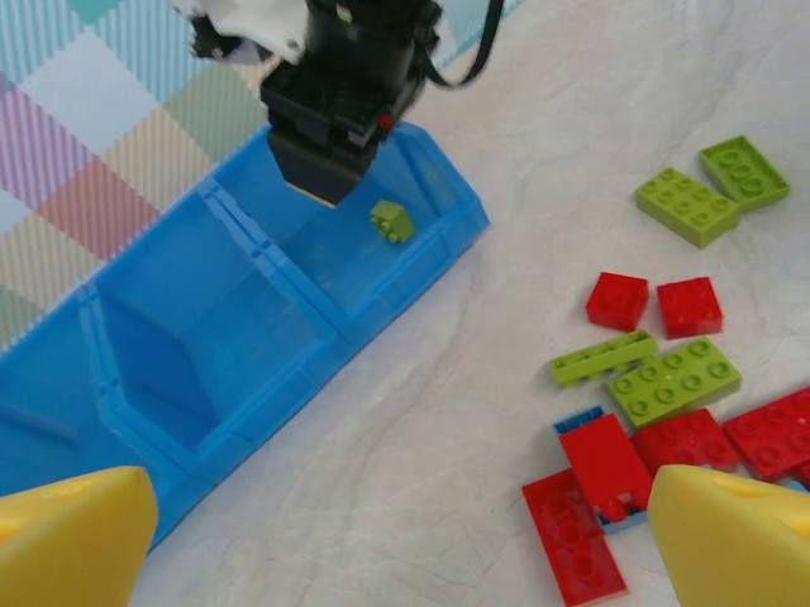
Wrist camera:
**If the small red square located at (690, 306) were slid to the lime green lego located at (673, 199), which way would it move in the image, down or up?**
up

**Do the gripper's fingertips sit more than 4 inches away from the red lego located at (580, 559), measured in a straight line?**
yes

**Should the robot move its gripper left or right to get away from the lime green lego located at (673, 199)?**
left

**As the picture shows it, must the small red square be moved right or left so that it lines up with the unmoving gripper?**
left

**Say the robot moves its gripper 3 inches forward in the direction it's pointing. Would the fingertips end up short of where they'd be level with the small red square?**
yes

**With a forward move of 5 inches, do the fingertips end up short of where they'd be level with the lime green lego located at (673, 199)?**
yes

